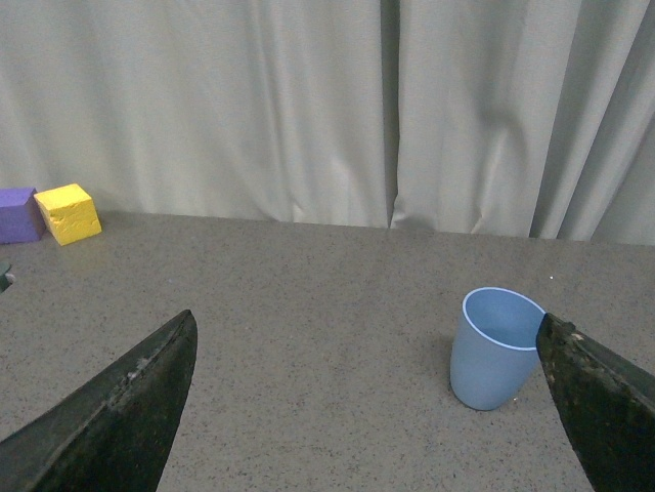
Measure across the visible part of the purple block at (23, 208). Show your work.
Physical size ≈ 8.1 cm
Edges: (23, 188), (23, 242)
Size in pixels = 242 - 188 = 54 px
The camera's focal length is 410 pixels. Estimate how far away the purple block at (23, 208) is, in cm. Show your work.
Depth = focal length × physical size / size in pixels = 410 × 8.1 / 54 = 61.5 cm
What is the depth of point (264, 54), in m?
0.541
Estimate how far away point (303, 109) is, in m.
0.581
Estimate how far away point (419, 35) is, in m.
0.502
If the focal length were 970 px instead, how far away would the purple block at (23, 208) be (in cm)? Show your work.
Depth = focal length × physical size / size in pixels = 970 × 8.1 / 54 = 145.5 cm
